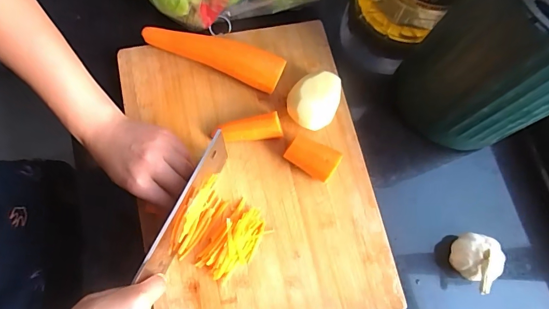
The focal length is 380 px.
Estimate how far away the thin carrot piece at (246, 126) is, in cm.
44.1
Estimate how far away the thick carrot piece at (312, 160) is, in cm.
43.5
